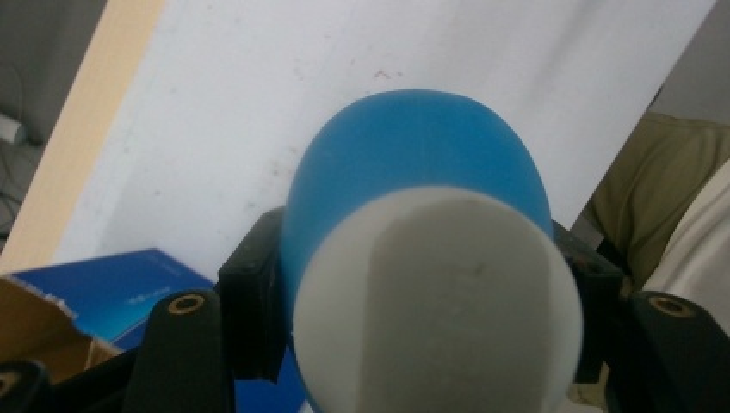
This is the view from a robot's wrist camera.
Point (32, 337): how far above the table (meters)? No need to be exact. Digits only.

0.11

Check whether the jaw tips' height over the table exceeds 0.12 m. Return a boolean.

true

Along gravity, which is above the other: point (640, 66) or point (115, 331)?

point (115, 331)

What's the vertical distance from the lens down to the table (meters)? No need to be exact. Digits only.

0.39

